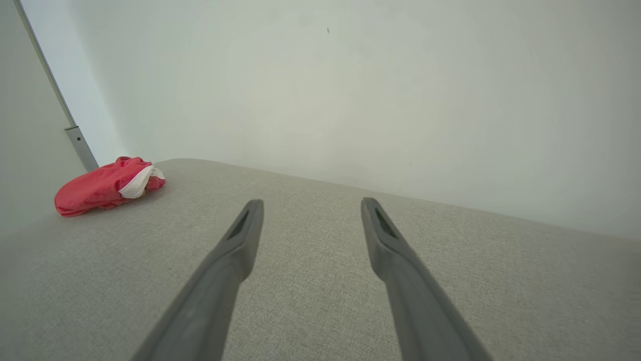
The garment seen at [102, 186] and pixel [393, 338] are 42.4 cm apart.
In the comparison between the garment seen at [102, 186] and pixel [221, 252], the closer to the camera is pixel [221, 252].
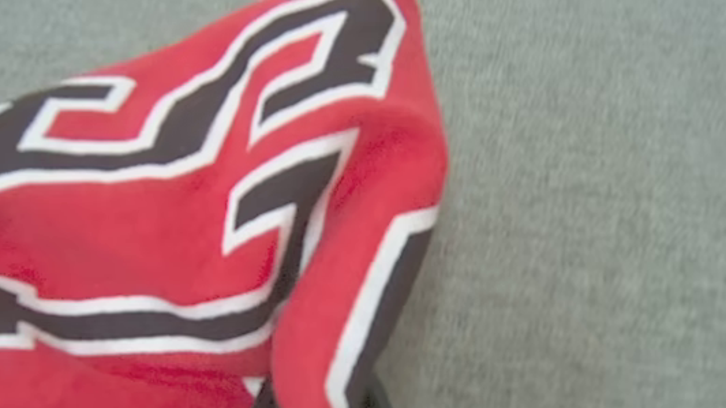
Pixel [524, 384] and pixel [700, 279] are 4.0 cm apart.
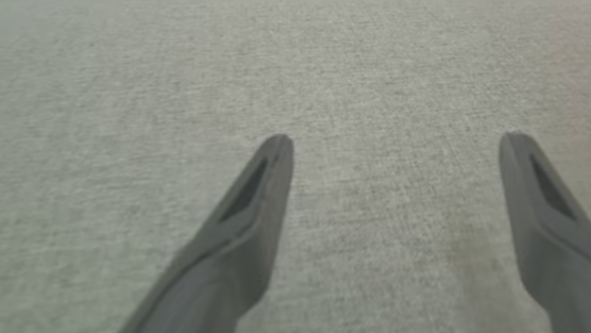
Pixel [26, 37] and pixel [47, 107] are 6.8 cm apart.
